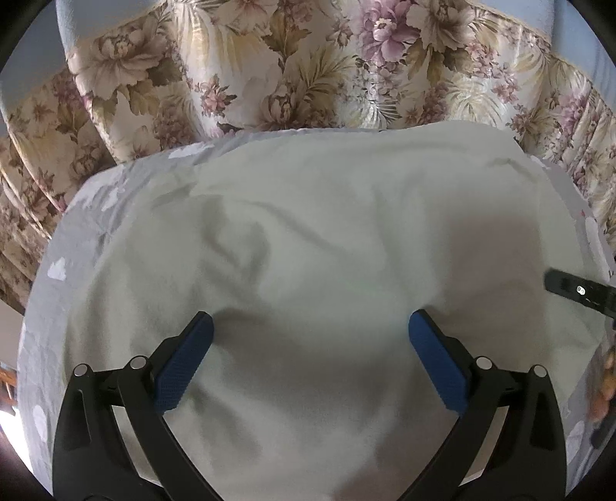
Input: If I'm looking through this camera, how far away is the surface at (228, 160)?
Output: Depth: 16.7 cm.
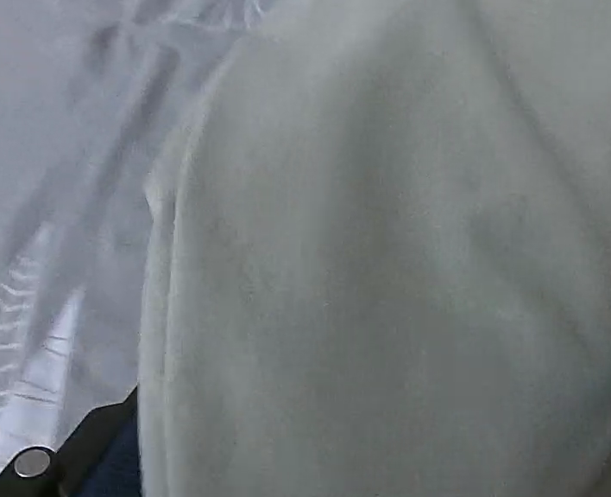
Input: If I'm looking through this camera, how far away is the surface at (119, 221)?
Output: Depth: 16.4 cm.
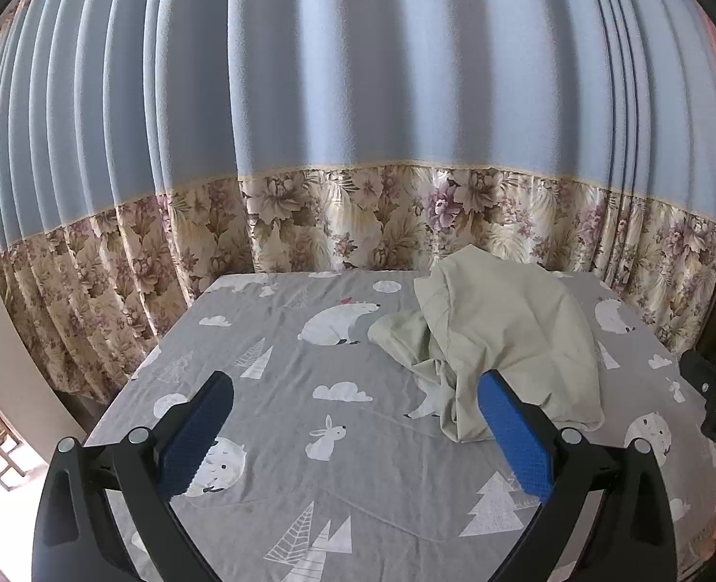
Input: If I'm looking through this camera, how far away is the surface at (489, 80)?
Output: Depth: 54.1 cm.
